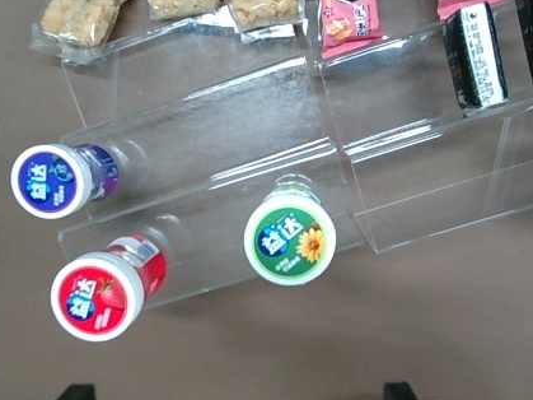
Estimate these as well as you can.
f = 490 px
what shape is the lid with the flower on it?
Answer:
round, like a disc
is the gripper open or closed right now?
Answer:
it's open, with the two dark fingertips spread well apart.
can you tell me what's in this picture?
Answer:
three small round-lidded containers with blue, red and green labels sit by clear plastic trays on a brownish surface, with some wrapped snacks and small packets along the top.
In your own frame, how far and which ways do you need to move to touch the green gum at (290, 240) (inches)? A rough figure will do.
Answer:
1 right, 1 up, 6 forward
